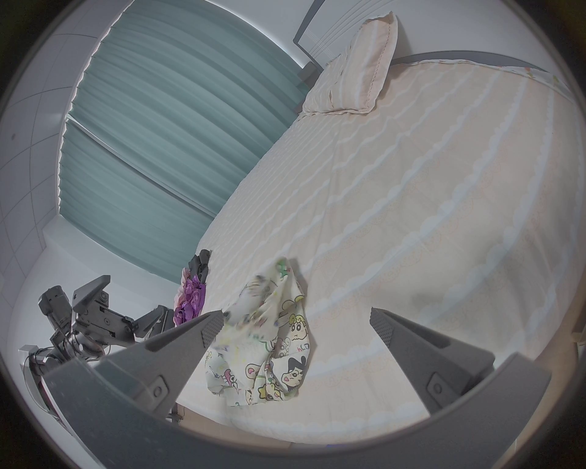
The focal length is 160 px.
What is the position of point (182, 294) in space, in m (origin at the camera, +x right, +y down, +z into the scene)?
(-0.565, 0.307, 0.680)

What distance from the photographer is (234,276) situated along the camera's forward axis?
0.458 m

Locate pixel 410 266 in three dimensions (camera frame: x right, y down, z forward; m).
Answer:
(0.128, 0.034, 0.145)

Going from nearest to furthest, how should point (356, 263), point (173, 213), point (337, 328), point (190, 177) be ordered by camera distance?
1. point (337, 328)
2. point (356, 263)
3. point (190, 177)
4. point (173, 213)

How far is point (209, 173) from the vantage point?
142.1 cm

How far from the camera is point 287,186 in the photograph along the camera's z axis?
1.589 feet

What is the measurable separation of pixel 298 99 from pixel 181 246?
219.7 centimetres

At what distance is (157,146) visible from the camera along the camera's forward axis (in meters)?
1.110

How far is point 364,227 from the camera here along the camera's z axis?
0.213m

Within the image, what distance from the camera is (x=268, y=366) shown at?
19.0cm

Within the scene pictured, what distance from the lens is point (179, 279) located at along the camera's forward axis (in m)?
2.178

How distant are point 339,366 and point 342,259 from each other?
0.137 metres

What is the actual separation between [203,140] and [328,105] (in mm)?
1258

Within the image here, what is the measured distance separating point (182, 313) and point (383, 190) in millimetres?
819

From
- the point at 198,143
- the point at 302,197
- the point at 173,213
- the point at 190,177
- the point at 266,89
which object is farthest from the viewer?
the point at 173,213

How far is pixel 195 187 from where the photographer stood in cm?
146.5

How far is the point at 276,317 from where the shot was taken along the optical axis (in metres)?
0.222

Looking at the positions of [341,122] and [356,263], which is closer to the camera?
[356,263]

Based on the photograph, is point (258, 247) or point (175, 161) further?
point (175, 161)

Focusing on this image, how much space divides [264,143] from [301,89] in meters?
0.638

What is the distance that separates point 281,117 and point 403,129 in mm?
1413

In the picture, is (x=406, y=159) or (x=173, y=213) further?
(x=173, y=213)

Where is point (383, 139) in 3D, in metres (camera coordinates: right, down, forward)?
(0.181, -0.190, 0.260)
